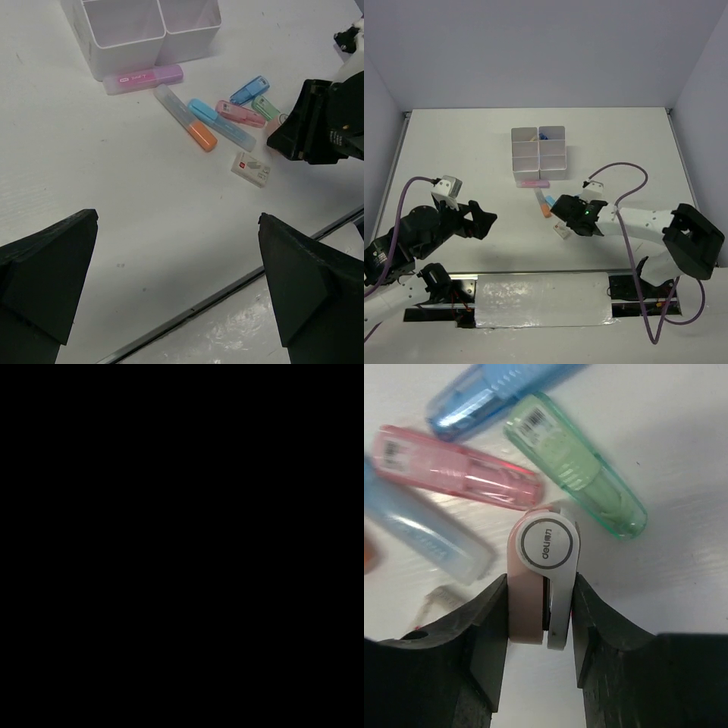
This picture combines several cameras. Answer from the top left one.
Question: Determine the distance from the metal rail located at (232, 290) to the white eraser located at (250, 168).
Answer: 0.173m.

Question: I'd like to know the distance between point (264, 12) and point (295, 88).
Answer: 0.165m.

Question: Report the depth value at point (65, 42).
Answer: 0.414m.

